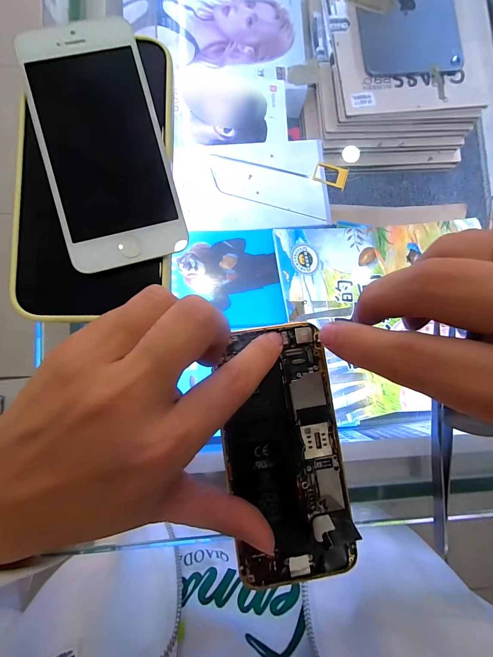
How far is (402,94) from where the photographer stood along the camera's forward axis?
0.388 metres

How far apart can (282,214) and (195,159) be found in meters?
0.109

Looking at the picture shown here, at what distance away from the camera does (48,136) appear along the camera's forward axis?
0.144 meters

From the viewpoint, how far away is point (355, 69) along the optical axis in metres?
0.388

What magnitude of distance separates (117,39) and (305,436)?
21.9 centimetres

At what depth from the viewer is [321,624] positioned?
6.86 inches

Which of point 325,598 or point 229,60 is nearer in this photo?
point 325,598

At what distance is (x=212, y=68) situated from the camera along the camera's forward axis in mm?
407

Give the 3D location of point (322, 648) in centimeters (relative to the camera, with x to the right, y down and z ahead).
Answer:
(4.2, 17.8, 16.5)

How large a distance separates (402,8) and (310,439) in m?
0.563

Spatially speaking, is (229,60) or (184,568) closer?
(184,568)

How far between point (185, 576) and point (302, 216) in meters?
0.334

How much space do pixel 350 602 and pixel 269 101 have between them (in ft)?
1.702

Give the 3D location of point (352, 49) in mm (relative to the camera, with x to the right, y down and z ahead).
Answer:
(139, -365, 388)

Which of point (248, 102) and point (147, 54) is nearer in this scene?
point (147, 54)

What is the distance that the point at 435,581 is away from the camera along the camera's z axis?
7.30 inches

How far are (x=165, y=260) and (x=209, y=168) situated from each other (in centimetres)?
21.8

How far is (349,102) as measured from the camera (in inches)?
15.17

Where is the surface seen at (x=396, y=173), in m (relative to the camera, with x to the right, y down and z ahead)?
(0.241, -0.248, 0.475)

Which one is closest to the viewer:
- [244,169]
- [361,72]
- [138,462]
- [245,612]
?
[138,462]

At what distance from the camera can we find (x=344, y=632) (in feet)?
0.554

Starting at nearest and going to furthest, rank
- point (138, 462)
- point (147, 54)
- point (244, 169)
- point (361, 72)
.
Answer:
point (138, 462) < point (147, 54) < point (244, 169) < point (361, 72)

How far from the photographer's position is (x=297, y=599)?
19.2cm
